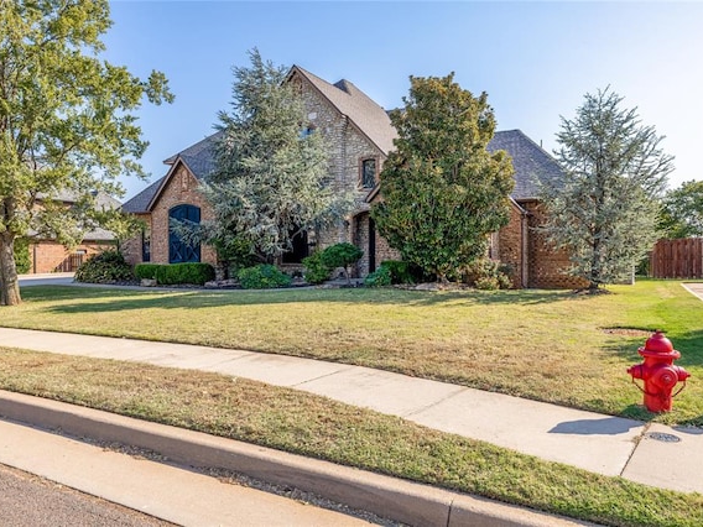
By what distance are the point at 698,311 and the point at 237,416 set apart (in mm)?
10534

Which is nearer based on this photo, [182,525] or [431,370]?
[182,525]

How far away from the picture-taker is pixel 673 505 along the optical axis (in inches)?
115

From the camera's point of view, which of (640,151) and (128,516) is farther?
(640,151)

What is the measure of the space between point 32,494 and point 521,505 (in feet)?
11.2

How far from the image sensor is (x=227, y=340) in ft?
26.6

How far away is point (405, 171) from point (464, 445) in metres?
13.0

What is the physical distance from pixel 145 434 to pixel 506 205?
14.0m

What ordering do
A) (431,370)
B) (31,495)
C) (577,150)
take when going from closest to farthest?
1. (31,495)
2. (431,370)
3. (577,150)

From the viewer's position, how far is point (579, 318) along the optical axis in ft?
32.6

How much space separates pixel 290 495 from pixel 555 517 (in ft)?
5.70

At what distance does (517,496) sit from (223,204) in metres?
17.9

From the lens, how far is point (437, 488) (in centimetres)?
325

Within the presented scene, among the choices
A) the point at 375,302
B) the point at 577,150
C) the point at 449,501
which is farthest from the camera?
the point at 577,150

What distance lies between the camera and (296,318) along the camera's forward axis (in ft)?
32.9

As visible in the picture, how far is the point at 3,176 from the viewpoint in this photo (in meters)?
12.6

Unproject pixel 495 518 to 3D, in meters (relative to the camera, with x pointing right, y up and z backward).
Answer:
(0.84, -1.49, -2.92)

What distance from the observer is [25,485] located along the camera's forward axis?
3816 millimetres

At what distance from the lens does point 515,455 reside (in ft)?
11.8

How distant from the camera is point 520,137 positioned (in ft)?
72.9

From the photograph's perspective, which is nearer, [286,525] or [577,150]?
[286,525]

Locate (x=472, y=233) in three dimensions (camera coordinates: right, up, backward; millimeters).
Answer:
(3766, 950, -15640)

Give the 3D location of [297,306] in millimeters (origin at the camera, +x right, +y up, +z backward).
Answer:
(-1276, -1010, -11954)
